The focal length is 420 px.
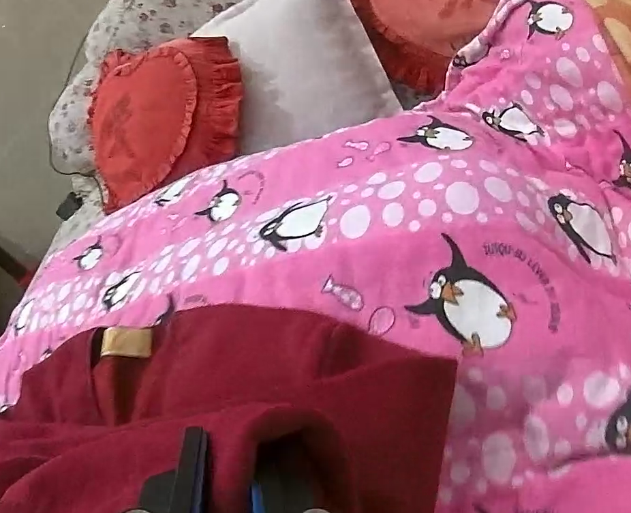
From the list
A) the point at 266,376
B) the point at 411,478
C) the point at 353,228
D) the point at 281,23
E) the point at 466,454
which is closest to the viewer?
the point at 411,478

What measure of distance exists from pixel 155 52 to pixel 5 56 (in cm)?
85.7

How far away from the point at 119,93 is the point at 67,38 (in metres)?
0.600

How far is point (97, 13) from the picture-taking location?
0.946m

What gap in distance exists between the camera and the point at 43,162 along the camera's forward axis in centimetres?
127.1

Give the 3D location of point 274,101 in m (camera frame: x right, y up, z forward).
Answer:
(-0.052, 0.238, 0.613)

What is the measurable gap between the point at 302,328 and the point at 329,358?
23mm

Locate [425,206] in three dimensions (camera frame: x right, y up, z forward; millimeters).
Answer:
(59, 28, 218)

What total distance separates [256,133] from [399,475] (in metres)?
0.570

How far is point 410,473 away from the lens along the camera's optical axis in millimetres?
128

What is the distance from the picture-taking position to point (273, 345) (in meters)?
0.204

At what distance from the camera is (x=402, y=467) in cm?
12.8

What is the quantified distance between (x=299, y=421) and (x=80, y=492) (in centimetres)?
9.0

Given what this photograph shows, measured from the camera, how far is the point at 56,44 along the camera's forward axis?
99.0 cm

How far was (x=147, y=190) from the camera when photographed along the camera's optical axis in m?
0.666

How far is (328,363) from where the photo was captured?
7.35 inches

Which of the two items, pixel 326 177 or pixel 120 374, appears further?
pixel 326 177

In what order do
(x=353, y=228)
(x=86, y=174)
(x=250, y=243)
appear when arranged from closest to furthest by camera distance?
(x=353, y=228) < (x=250, y=243) < (x=86, y=174)

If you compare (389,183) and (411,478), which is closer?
(411,478)

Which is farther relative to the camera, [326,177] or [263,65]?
[263,65]

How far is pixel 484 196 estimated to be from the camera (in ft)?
0.690

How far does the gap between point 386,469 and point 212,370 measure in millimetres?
116

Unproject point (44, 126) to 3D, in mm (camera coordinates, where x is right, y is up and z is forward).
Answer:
(-884, 491, 1176)
